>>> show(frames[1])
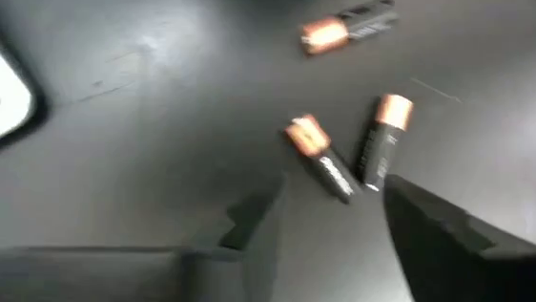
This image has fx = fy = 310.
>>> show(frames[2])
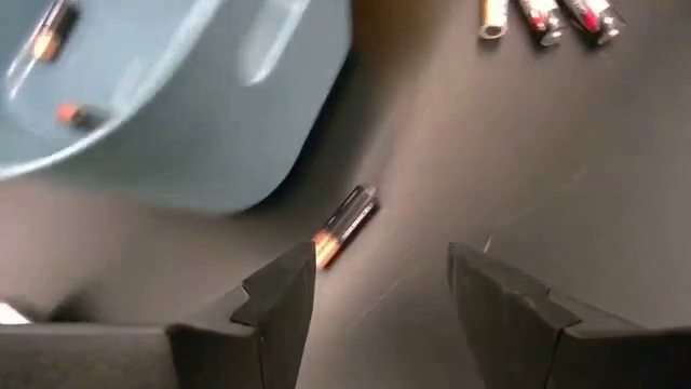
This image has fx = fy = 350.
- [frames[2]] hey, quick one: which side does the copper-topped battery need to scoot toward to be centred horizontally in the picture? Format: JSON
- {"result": "right"}
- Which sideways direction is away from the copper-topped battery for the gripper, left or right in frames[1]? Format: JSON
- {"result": "left"}
